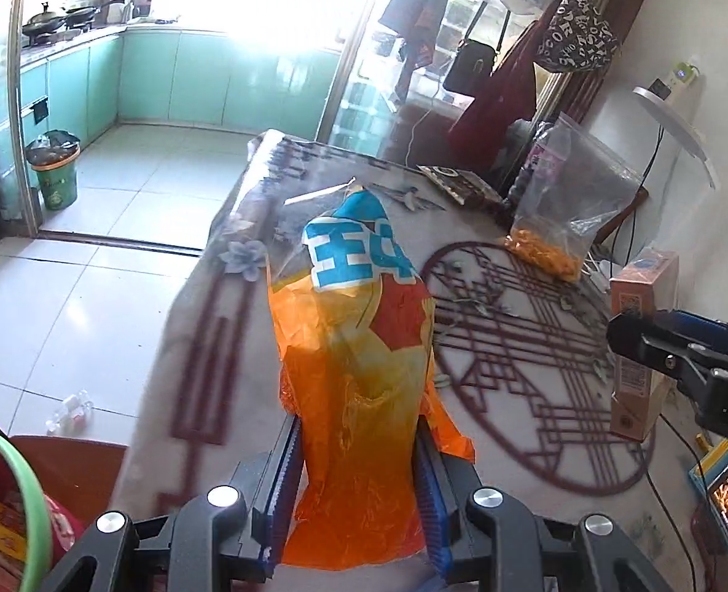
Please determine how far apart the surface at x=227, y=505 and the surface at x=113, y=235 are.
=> approx. 169.4 cm
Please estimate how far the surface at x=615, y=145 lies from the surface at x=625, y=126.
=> approx. 7.0 cm
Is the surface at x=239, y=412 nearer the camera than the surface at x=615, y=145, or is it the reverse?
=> the surface at x=239, y=412
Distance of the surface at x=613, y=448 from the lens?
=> approx. 36.5 cm
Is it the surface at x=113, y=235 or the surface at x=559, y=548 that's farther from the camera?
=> the surface at x=113, y=235
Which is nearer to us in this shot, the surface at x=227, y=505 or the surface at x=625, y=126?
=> the surface at x=227, y=505
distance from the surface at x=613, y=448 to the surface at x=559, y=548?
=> approx. 42.6 cm
